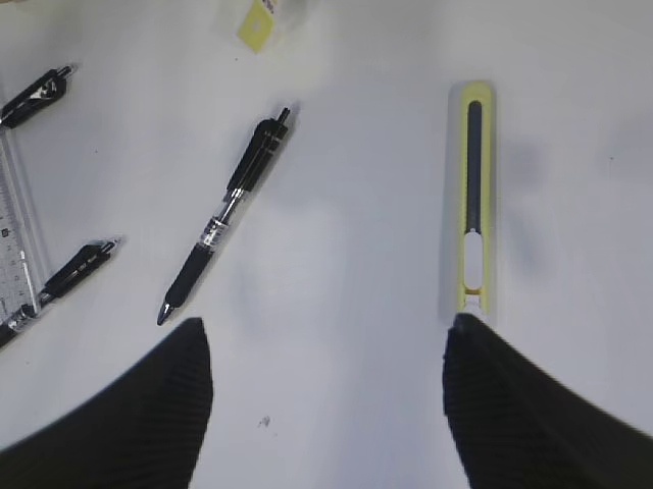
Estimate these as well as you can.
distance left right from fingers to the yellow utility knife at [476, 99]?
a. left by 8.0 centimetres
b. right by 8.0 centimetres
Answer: b. right by 8.0 centimetres
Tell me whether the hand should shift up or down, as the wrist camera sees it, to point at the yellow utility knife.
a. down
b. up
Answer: b. up
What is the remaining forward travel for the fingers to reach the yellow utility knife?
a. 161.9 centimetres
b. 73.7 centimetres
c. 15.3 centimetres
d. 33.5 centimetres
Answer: c. 15.3 centimetres
